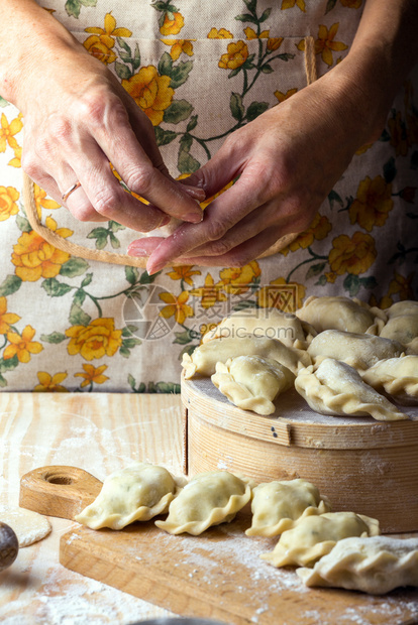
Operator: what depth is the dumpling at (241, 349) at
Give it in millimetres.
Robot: 741 millimetres.
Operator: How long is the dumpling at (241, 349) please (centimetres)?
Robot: I'd put the dumpling at (241, 349) at 9 centimetres.
